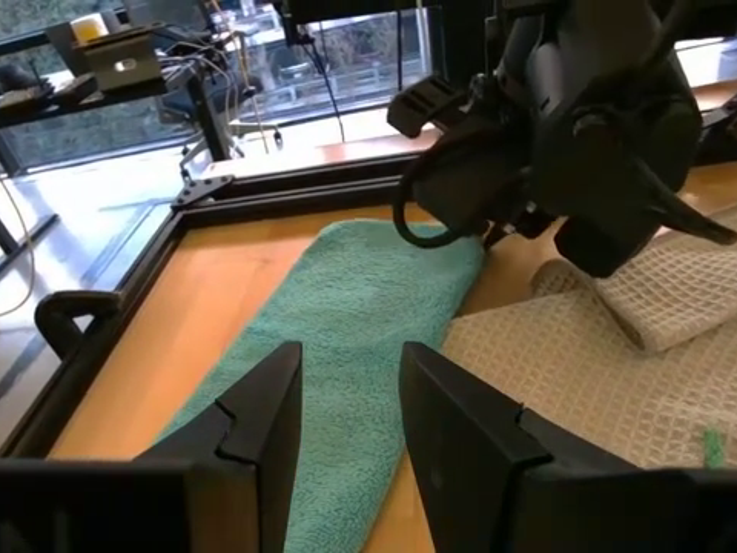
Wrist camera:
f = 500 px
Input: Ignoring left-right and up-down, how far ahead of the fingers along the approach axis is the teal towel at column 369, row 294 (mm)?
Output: In the gripper's forward direction, the gap from the tips to the teal towel at column 369, row 294 measures 261 millimeters.
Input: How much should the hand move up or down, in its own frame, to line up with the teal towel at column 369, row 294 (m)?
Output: The TCP, moving up or down in the gripper's own frame to center on the teal towel at column 369, row 294, needs to go 0.08 meters down.
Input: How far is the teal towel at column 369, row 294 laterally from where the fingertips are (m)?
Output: Centering the tool tip on the teal towel at column 369, row 294 calls for a sideways translation of 0.03 meters right.
